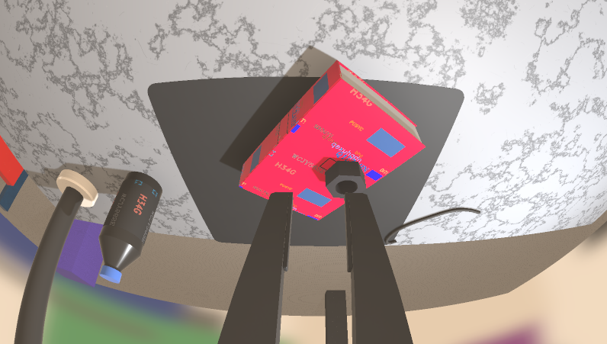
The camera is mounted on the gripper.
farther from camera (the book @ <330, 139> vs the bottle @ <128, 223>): the bottle
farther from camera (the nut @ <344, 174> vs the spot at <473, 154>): the spot at <473, 154>
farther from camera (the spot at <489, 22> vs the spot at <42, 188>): the spot at <42, 188>
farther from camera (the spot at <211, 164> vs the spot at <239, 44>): the spot at <211, 164>
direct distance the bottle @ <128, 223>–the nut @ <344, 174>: 0.28 m
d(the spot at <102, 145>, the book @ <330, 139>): 0.32 m
